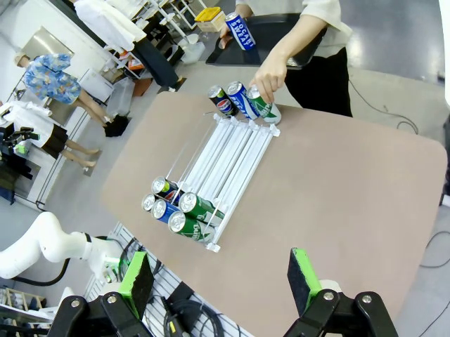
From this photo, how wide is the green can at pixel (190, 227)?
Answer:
44 millimetres.
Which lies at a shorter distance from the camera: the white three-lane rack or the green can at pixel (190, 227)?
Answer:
The green can.
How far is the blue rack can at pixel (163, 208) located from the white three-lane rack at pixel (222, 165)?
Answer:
232 millimetres.
